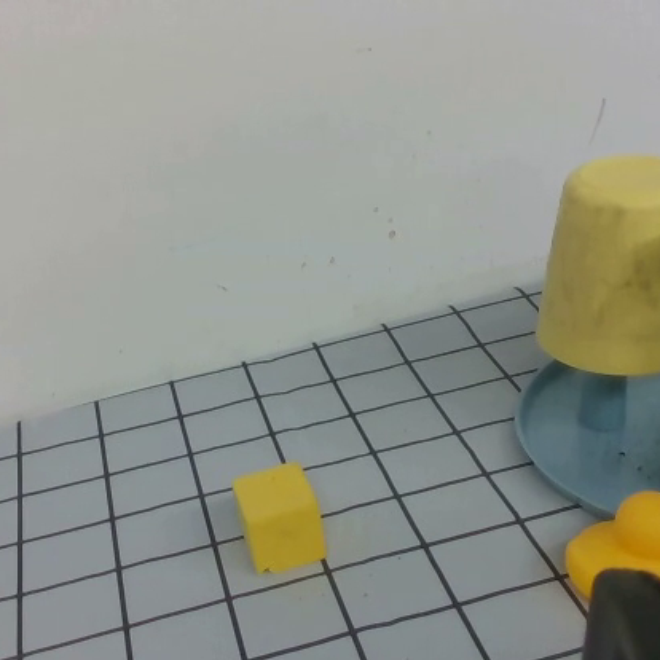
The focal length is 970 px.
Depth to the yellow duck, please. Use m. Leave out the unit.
0.397

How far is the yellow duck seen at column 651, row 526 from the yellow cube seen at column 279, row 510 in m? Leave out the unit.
0.161

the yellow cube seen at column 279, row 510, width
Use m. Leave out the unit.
0.036

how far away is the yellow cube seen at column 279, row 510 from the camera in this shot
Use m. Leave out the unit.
0.450

